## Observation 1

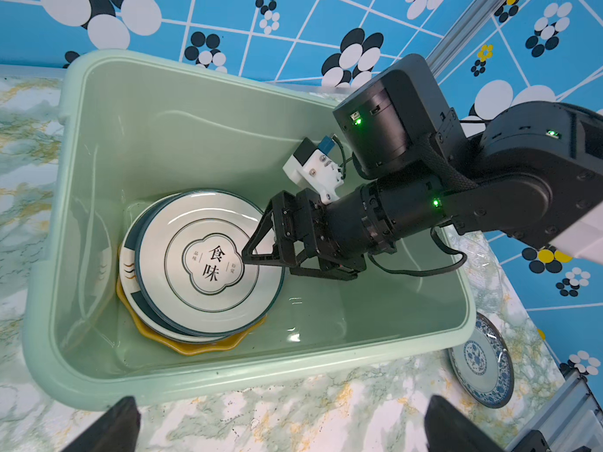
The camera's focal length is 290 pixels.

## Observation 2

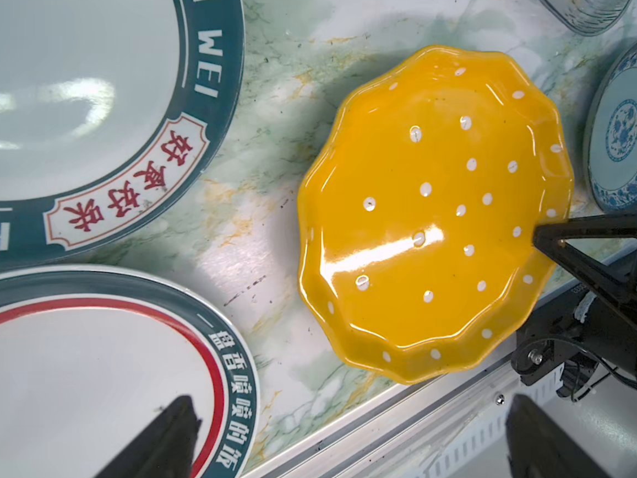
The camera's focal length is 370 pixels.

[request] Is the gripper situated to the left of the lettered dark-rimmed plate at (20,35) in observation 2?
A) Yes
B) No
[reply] B)
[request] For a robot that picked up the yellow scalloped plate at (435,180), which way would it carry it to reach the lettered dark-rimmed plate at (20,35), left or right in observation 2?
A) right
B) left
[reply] B)
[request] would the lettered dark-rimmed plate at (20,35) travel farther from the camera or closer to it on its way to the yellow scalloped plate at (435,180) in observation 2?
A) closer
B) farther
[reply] B)
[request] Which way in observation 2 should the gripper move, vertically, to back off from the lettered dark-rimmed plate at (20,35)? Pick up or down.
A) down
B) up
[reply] A)
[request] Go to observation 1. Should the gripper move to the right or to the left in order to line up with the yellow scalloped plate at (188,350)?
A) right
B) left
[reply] B)
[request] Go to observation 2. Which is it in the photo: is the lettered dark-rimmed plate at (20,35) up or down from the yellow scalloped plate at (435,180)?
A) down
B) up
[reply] B)
